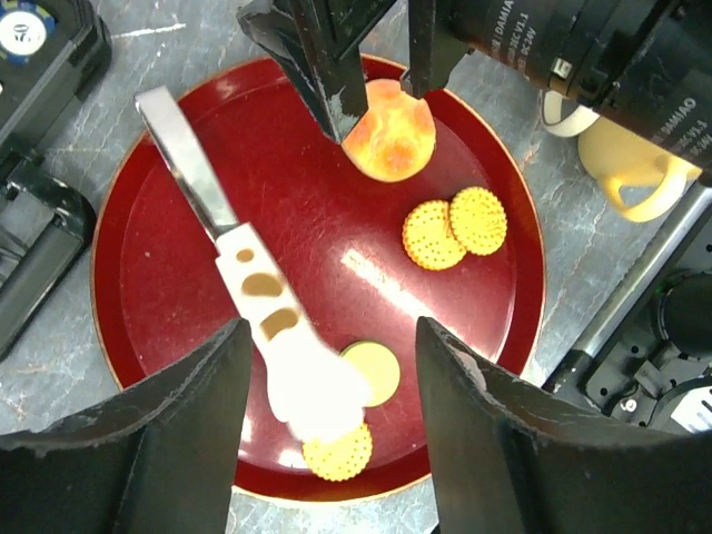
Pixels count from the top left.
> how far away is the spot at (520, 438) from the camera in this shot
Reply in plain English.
The distance from the camera to the spot at (520, 438) is 6.5 centimetres.
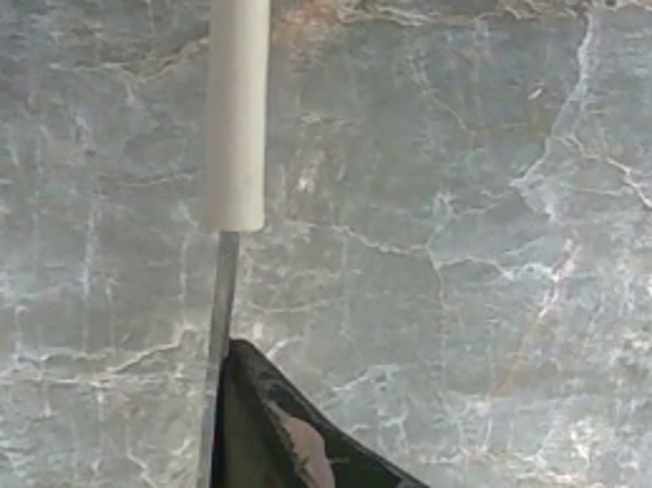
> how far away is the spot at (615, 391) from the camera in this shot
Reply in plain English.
The distance from the camera to the spot at (615, 391) is 28.1 centimetres.
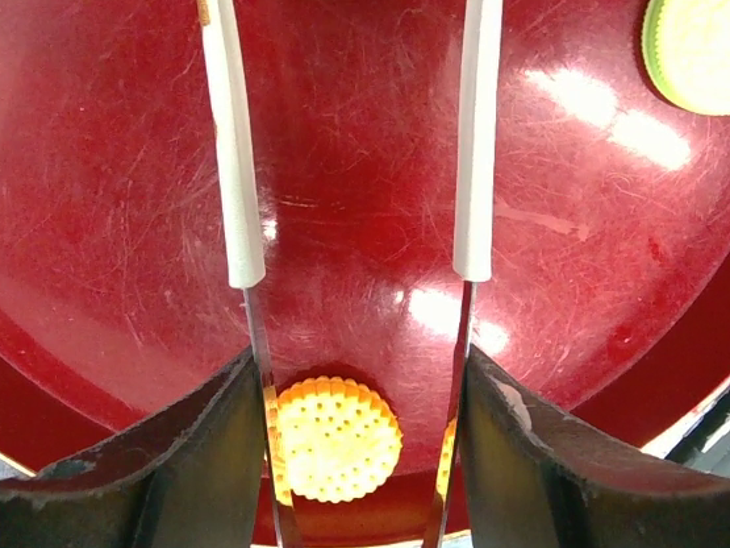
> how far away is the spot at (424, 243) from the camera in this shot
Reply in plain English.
The distance from the camera to the spot at (424, 243) is 17.9 centimetres.
